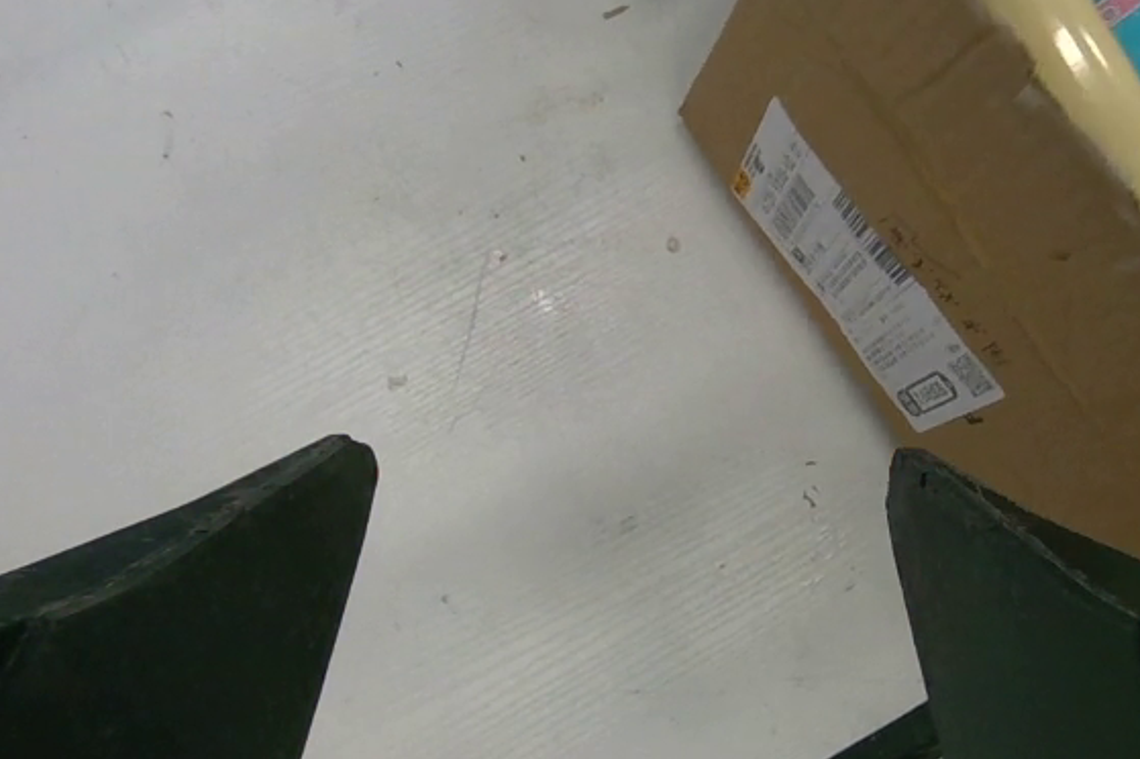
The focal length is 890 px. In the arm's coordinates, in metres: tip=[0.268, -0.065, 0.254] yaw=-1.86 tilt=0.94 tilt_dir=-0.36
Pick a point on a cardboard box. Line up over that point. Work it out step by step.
Cardboard box: pixel (861, 43)
Spot straight below the gripper: (597, 427)
Offset right in the image ~ 0.068 m
Offset up in the image ~ 0.109 m
Image right, in the arm's axes = (cos(yaw), sin(yaw)) = (cos(-1.86), sin(-1.86)) = (-0.285, -0.958)
Image up, in the arm's axes = (-sin(yaw), cos(yaw)) = (0.958, -0.285)
Move = offset right * image right + offset up * image up = 0.068 * (-0.285, -0.958) + 0.109 * (0.958, -0.285) = (0.085, -0.096) m
Goal = tip + move = (0.268, -0.065) + (0.085, -0.096) = (0.353, -0.161) m
Length of the move = sqrt(0.085**2 + (-0.096)**2) = 0.128 m
Lined up before the move (within 0.02 m)? 0.128 >= 0.02, so no
